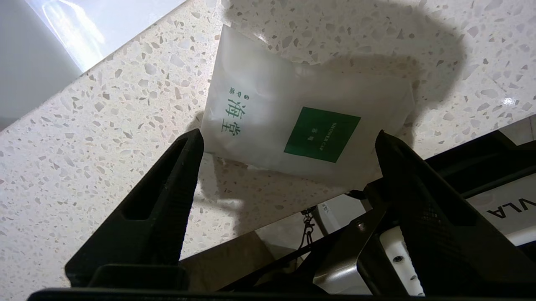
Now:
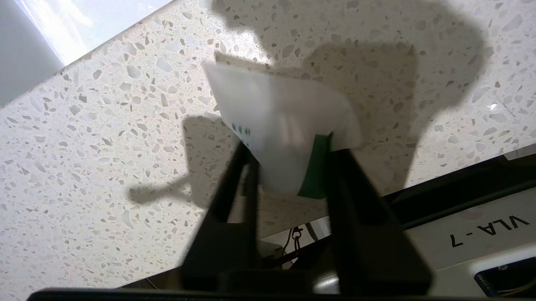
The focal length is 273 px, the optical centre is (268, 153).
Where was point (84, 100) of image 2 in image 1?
[107, 97]
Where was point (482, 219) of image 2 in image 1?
[492, 204]
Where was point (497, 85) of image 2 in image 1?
[485, 62]
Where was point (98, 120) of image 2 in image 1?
[120, 115]
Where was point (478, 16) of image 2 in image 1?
out of view
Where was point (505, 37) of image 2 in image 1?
[488, 16]
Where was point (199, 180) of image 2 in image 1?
[212, 167]
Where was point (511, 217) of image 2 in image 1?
[520, 200]
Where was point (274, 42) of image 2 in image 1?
[275, 34]
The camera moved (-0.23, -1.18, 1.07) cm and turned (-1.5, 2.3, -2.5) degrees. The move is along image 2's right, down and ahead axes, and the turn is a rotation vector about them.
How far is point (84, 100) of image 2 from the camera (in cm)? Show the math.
Same point in image 1: (107, 97)
Lens distortion: small
Without the rotation = (107, 97) rotated by (1.5, -2.3, 2.5) degrees = (94, 81)
Disparity in y = 81 - 100 = -19 px
Pixels from centre = 81 - 153 = -72 px
Depth = (focal length * move down - pixels from centre * move ahead) / disparity = (273 * (-1.18) - (-72) * 1.07) / (-19) = (-322.14 - (-77.04)) / (-19) = -245.1 / (-19) = 12.9 cm
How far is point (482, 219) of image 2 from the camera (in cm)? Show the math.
Same point in image 1: (492, 204)
Lens distortion: small
Without the rotation = (492, 204) rotated by (1.5, -2.3, 2.5) degrees = (471, 204)
Disparity in y = 204 - 219 = -15 px
Pixels from centre = 204 - 153 = 51 px
Depth = (focal length * move down - pixels from centre * move ahead) / disparity = (273 * (-1.18) - 51 * 1.07) / (-15) = (-322.14 - 54.57) / (-15) = -376.71 / (-15) = 25.1 cm
